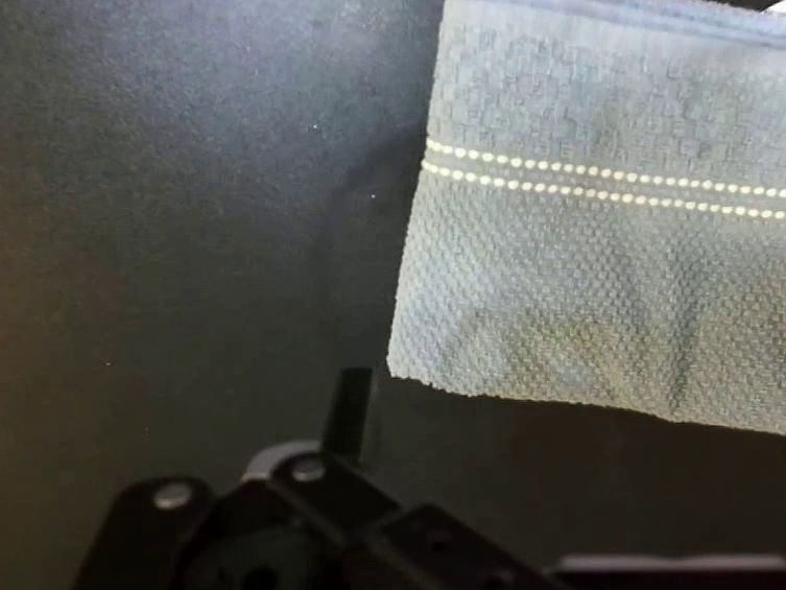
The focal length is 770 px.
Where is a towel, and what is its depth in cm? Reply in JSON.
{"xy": [695, 150], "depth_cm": 32.6}
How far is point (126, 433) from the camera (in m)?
0.36
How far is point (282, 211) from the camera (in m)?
0.33
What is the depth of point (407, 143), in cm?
32.3
